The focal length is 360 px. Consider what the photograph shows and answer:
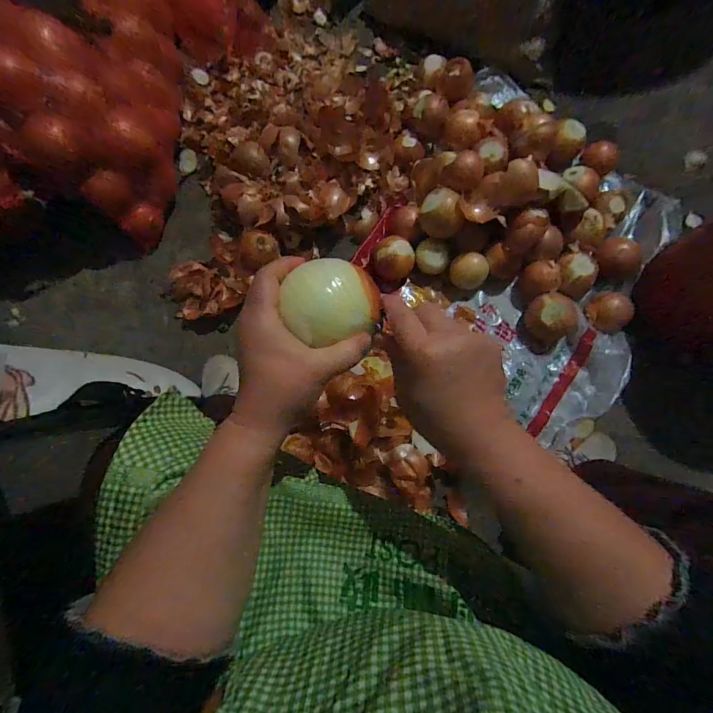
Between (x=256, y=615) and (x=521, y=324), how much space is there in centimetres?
77.9

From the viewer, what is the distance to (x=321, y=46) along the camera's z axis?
1.034m

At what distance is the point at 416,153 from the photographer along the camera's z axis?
90.7 centimetres

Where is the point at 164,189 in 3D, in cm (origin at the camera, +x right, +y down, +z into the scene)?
(-46.4, -40.2, 86.9)

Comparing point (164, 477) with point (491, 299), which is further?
point (491, 299)

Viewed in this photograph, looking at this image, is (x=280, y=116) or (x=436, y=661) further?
(x=280, y=116)

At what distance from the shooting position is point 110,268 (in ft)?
2.851

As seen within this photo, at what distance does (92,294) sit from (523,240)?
3.307ft

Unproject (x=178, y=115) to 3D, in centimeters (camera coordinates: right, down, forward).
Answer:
(-46.0, -62.3, 93.2)

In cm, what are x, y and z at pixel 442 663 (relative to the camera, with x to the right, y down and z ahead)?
(4.4, 15.7, 18.4)

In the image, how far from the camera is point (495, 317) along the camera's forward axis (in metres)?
0.859

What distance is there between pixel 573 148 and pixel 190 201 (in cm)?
98.1

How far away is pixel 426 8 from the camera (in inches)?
39.03

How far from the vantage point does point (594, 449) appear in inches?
29.01

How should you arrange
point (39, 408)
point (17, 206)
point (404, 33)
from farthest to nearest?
point (404, 33)
point (17, 206)
point (39, 408)

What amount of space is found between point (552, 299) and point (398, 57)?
82.3 centimetres

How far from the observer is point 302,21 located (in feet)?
3.443

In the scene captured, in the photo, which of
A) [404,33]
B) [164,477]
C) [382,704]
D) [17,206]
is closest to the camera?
[382,704]

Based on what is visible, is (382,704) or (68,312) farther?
(68,312)

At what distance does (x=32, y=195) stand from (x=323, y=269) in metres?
0.789

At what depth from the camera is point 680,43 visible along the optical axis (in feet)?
3.385

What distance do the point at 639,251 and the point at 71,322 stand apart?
1.338m

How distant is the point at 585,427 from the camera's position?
0.756m
